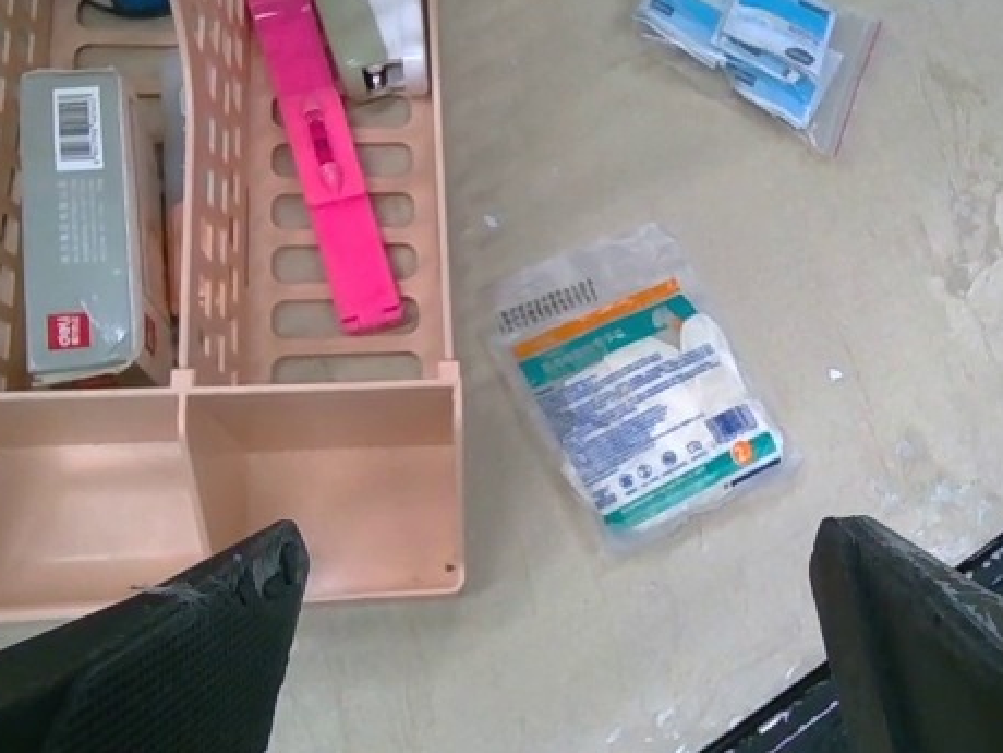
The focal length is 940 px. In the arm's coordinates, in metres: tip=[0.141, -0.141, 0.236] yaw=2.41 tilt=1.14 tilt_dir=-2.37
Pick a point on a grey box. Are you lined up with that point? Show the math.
Grey box: at (94, 306)
Going straight down, the gripper lands at: (517, 620)
Gap right in the image: about -0.147 m
Gap up in the image: about 0.095 m
Image right, in the arm's axes = (cos(yaw), sin(yaw)) = (cos(2.41), sin(2.41)) = (-0.744, 0.668)
Image up, in the arm's axes = (-sin(yaw), cos(yaw)) = (-0.668, -0.744)
Move = gap right * image right + gap up * image up = -0.147 * (-0.744, 0.668) + 0.095 * (-0.668, -0.744) = (0.046, -0.169) m
Target = tip + move = (0.141, -0.141) + (0.046, -0.169) = (0.187, -0.310) m
Distance to move = sqrt(0.046^2 + (-0.169)^2) = 0.175 m
Lined up (within 0.02 m)? 0.175 >= 0.02, so no
